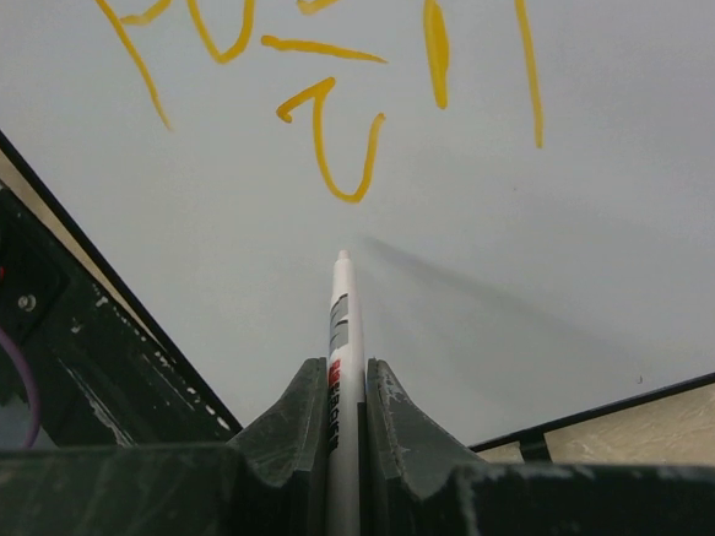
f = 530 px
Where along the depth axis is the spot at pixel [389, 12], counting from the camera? 185 mm.
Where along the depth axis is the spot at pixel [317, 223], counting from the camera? 224 mm.
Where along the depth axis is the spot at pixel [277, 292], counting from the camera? 243 mm.
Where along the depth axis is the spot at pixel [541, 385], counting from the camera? 251 mm.
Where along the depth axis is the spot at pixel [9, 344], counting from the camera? 369 mm.
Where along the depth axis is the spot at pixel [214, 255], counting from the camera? 236 mm.
